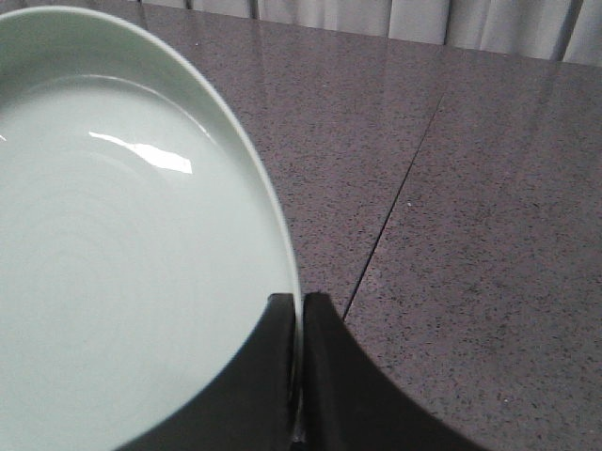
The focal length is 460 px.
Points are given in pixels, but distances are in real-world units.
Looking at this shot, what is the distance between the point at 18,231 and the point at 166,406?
0.261 feet

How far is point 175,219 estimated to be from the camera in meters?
0.149

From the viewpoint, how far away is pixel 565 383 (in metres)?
0.312

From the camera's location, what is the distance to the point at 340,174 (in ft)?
1.613

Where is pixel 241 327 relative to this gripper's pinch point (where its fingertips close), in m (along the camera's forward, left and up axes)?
(0.020, 0.018, -0.005)

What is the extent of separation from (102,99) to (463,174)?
0.408 meters

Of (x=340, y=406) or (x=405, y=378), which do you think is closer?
(x=340, y=406)

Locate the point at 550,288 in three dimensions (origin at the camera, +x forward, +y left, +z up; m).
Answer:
(0.373, -0.199, -0.062)

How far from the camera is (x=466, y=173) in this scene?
1.610 feet

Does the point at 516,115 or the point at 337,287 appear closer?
the point at 337,287

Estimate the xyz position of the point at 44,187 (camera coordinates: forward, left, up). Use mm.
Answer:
(162, 88, 8)

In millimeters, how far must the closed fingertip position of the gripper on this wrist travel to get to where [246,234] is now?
36

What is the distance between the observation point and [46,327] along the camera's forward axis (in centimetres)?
15.6

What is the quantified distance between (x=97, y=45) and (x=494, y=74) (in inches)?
25.28

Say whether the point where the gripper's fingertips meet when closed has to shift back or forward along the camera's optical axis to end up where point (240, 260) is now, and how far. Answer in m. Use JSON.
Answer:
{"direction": "forward", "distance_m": 0.022}

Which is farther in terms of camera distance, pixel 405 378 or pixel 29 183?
pixel 405 378

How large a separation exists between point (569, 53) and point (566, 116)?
0.182 meters

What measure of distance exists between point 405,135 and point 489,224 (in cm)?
16.2

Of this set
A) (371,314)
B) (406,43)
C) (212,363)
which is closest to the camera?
(212,363)

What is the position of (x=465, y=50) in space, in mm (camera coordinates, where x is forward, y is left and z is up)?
(738, -260, 254)

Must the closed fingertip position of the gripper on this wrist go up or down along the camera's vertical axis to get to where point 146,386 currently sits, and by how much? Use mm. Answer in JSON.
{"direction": "down", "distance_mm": 25}

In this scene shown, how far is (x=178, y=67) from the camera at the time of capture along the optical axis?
13.3 cm

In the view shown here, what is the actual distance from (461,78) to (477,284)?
0.388m

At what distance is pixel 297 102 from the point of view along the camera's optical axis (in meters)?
0.614

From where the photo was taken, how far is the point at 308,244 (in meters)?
0.414

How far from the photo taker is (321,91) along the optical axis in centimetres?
63.9

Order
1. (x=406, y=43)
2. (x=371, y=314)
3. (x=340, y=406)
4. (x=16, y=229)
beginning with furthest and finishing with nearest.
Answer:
(x=406, y=43) > (x=371, y=314) > (x=16, y=229) > (x=340, y=406)
